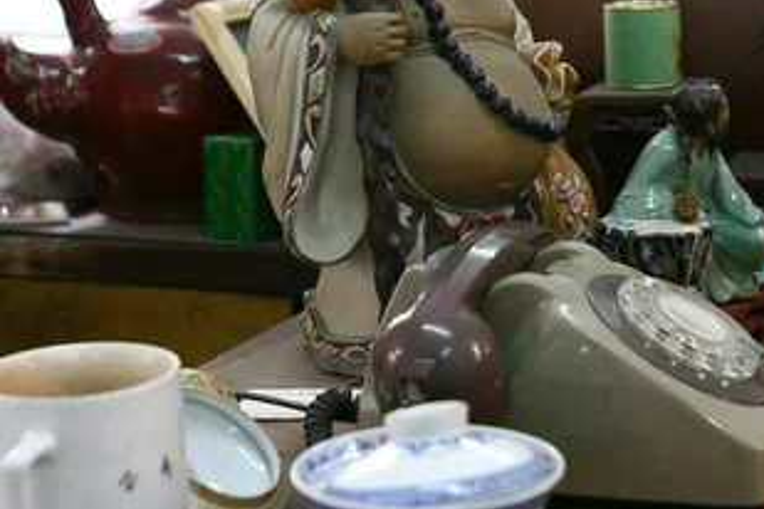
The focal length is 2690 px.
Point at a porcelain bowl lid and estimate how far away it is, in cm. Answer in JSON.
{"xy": [428, 465], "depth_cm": 105.0}
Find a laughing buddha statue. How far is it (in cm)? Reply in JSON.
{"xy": [436, 97], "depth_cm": 142.2}
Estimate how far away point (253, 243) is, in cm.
171.0
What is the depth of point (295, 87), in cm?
141.1
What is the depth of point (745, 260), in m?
1.480
